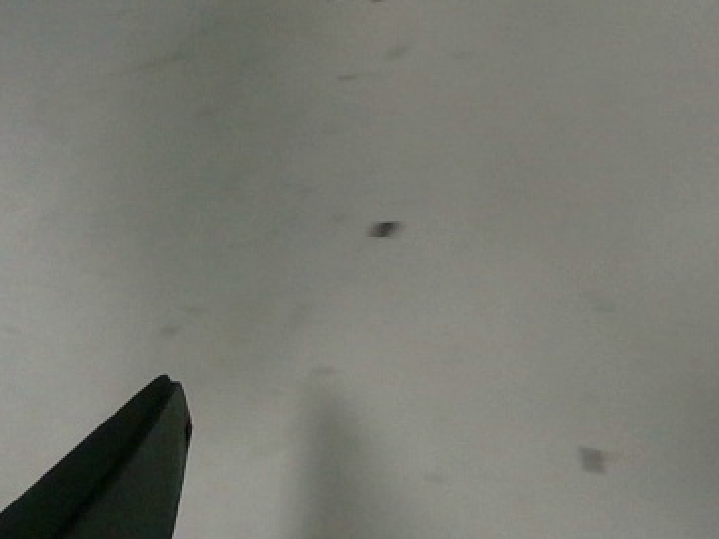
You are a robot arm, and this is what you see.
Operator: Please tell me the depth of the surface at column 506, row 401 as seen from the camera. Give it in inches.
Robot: 6.0 in
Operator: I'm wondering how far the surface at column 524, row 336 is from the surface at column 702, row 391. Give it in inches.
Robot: 1.6 in
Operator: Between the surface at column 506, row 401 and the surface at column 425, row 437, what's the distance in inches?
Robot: 0.7 in
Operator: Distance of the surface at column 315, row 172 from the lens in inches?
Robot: 5.8 in
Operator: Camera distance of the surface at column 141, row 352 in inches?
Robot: 5.5 in
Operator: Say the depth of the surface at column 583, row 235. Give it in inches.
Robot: 6.2 in
